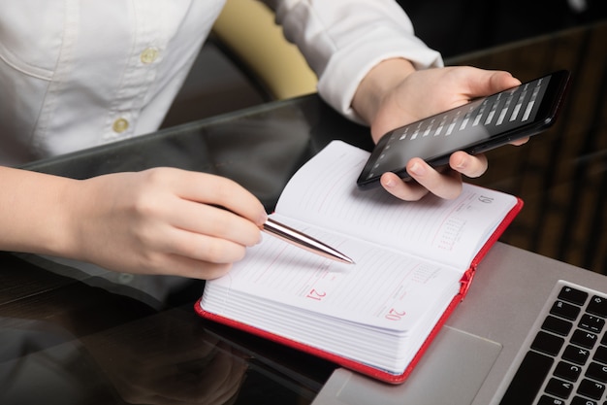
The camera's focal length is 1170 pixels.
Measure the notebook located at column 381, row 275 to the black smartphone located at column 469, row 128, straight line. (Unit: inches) Roughly 5 in
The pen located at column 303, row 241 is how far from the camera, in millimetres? Roughly 715 mm
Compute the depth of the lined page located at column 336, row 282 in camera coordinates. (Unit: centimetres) Roughly 70 cm
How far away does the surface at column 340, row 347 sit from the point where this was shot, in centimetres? Roughly 67 cm
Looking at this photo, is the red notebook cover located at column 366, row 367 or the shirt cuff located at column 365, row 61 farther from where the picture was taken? The shirt cuff
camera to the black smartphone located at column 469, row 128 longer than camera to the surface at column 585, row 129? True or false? False
